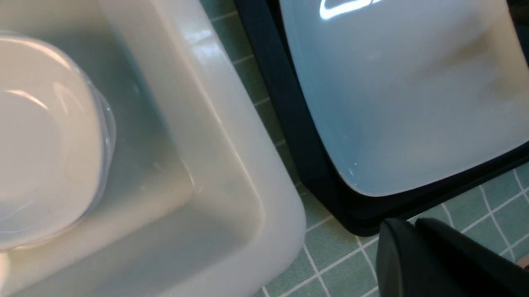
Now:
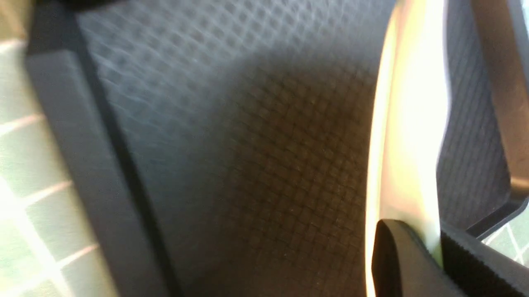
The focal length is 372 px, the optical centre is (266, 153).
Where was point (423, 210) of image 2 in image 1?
moved
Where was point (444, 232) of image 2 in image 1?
on the gripper
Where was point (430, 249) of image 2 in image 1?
on the gripper
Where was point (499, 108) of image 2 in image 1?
out of view
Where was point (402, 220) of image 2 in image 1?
moved
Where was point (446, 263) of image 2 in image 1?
on the gripper
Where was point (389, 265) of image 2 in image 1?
on the gripper
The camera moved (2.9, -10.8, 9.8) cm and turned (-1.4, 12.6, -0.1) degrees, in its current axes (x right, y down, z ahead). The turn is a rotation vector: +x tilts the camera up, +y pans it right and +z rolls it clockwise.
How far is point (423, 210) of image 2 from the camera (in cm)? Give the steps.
Same point in image 1: it moved, so can't triangulate
Depth ≈ 10.3 cm
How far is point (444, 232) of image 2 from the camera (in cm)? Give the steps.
Same point in image 1: it moves with the camera, so can't triangulate
Depth ≈ 10.2 cm
